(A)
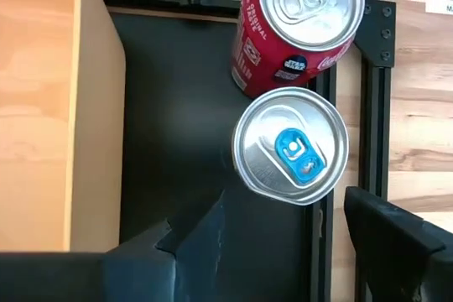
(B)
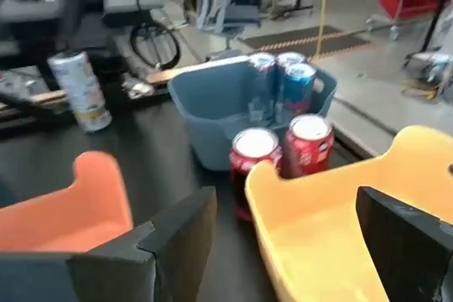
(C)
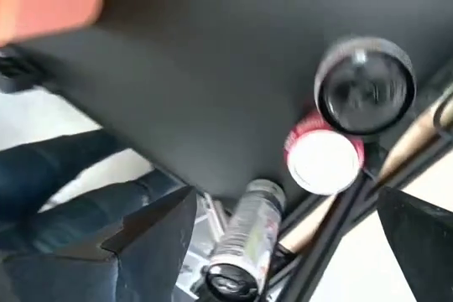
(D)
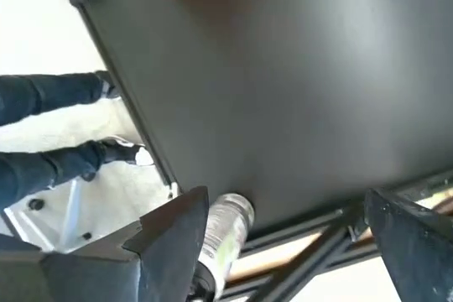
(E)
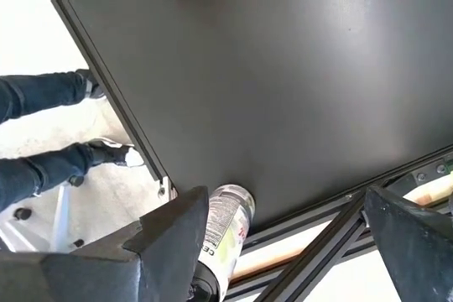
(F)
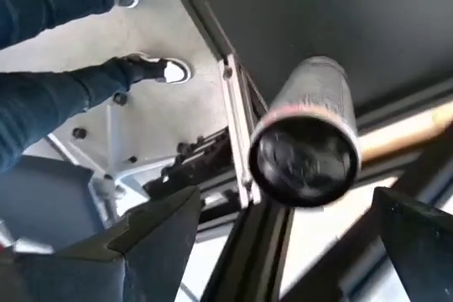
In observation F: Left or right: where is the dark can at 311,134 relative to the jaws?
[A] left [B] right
[B]
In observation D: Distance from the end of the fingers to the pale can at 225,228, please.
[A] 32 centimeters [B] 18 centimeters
[B]
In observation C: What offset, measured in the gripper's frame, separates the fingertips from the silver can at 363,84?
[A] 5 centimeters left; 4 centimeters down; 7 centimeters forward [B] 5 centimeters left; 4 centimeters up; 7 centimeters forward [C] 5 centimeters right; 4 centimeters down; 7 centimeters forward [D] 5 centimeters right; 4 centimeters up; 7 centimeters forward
[D]
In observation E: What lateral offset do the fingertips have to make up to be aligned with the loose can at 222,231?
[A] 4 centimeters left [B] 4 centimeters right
[A]
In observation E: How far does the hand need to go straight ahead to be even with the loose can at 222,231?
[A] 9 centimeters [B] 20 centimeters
[A]
